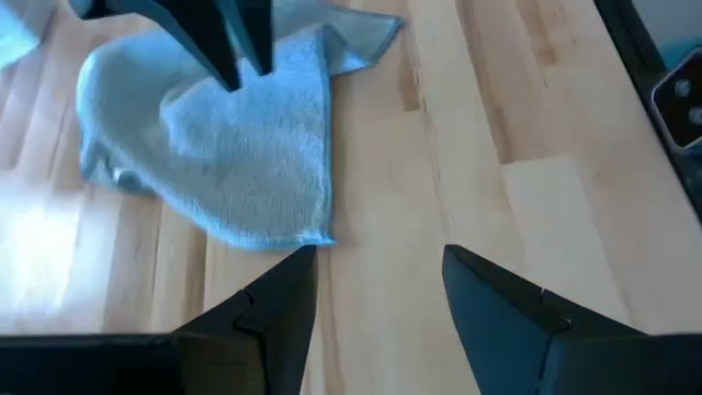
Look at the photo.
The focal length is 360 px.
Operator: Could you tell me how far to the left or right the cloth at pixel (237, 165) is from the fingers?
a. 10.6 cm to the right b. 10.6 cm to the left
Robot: b.
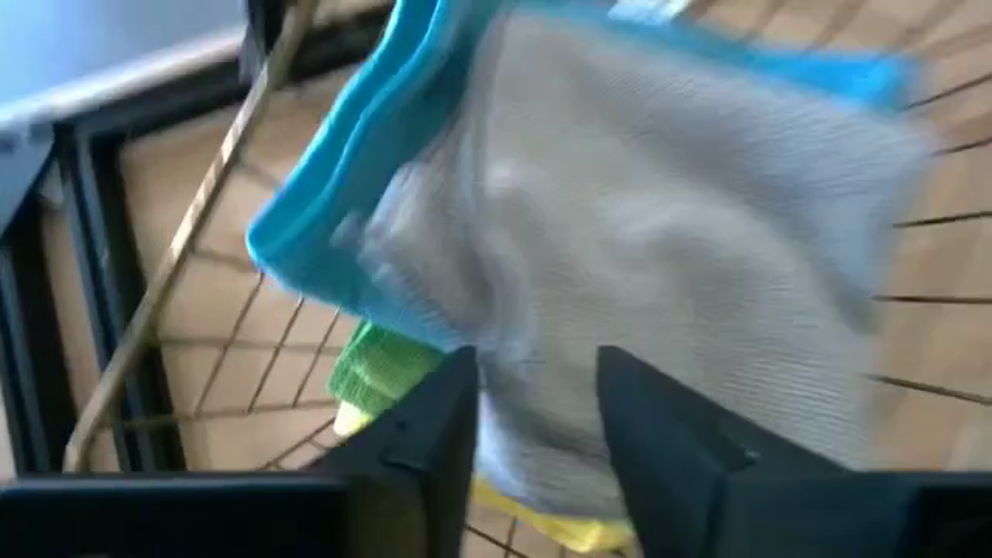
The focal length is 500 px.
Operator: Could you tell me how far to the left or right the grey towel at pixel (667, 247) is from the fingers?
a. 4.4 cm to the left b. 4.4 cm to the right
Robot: b.
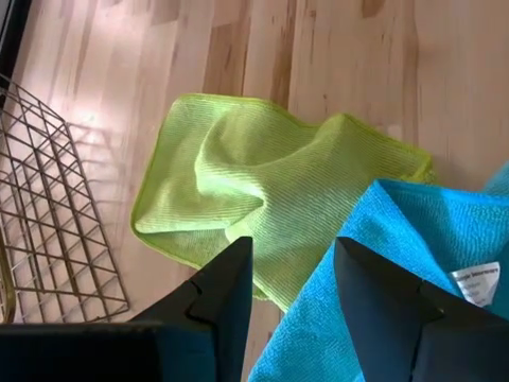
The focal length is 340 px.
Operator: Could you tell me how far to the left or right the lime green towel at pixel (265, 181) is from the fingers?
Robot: 1.2 cm to the left.
